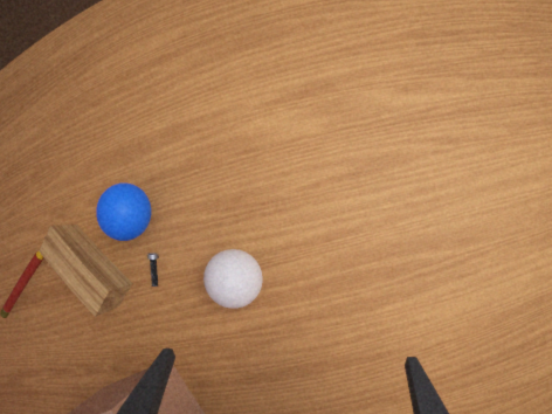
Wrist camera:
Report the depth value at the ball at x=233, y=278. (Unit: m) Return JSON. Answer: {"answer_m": 0.204}
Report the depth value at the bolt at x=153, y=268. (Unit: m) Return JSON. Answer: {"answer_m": 0.248}
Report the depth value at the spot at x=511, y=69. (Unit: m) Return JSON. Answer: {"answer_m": 0.215}
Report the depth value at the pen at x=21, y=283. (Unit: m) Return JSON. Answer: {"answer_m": 0.271}
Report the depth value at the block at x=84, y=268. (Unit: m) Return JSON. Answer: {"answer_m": 0.227}
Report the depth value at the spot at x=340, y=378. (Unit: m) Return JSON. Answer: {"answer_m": 0.229}
